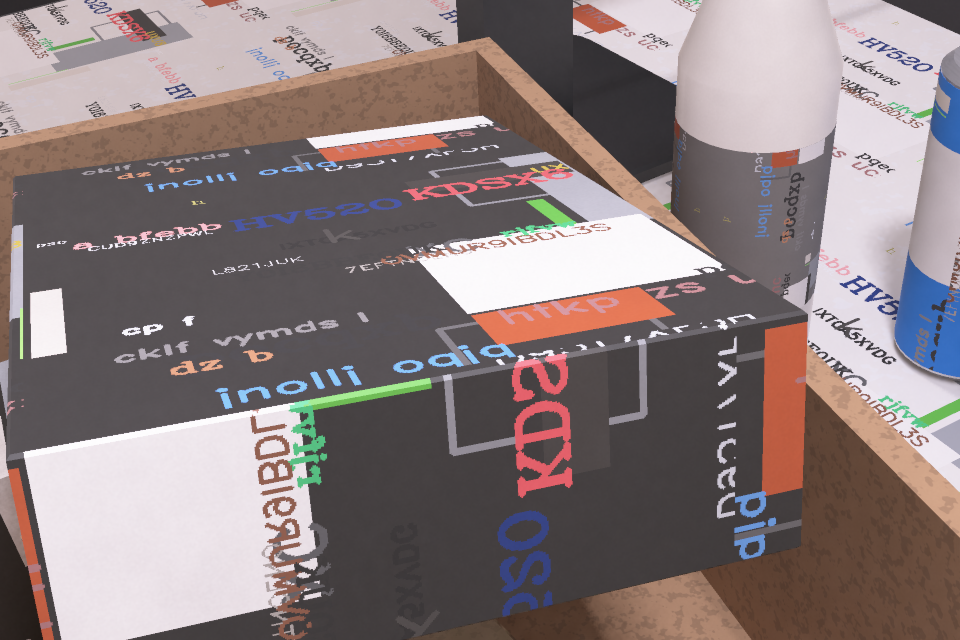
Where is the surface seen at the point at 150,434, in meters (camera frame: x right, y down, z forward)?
(-0.060, 0.021, 0.242)

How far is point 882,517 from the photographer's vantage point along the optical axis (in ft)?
1.142

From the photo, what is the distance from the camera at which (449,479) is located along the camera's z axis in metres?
0.264

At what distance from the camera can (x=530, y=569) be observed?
277 millimetres

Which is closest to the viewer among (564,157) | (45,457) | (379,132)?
(45,457)

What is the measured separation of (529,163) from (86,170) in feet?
0.469

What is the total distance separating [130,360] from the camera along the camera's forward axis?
0.899 feet

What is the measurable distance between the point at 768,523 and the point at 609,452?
4.5 cm

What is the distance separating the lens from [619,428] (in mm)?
273

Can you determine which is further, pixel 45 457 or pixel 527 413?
pixel 527 413

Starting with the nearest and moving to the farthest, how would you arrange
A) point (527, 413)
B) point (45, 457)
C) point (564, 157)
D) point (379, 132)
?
point (45, 457) → point (527, 413) → point (379, 132) → point (564, 157)

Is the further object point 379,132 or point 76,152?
point 76,152

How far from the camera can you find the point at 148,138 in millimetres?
518

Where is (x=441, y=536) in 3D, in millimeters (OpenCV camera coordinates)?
(-8, 43, 268)

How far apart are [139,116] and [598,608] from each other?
0.253 metres

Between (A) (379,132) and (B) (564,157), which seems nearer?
(A) (379,132)

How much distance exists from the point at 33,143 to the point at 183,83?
0.329m

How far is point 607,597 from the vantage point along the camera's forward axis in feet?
1.516

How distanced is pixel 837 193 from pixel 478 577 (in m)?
0.463

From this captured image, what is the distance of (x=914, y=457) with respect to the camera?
1.120 ft

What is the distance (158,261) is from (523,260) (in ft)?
0.303

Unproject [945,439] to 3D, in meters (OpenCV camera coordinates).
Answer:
(0.184, 0.047, 0.528)

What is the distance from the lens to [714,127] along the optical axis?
1.589 feet
